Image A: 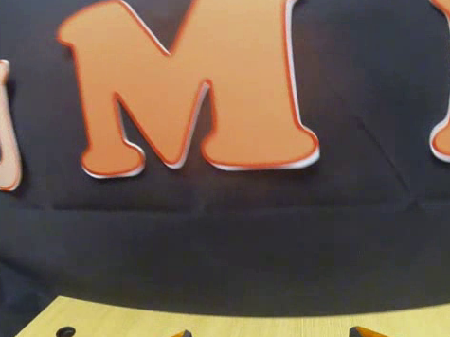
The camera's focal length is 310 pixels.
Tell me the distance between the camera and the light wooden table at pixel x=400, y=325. 17.5 inches
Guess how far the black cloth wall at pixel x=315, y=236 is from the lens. 16.9 inches
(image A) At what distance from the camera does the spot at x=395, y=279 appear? 17.4 inches
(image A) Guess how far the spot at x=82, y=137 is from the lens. 17.3 inches
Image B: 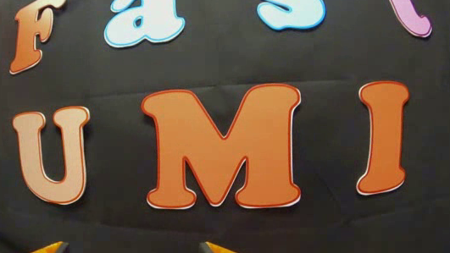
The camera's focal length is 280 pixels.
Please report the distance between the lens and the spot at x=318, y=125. 26.0 inches
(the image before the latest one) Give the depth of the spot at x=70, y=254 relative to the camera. 22.7 inches
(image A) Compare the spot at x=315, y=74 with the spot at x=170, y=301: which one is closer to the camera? the spot at x=315, y=74
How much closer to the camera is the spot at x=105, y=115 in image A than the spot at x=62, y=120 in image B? 11.8 inches
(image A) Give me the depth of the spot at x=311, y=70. 13.0 inches
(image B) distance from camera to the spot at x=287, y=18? 27.3 inches
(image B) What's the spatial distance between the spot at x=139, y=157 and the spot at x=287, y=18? 23.6 inches
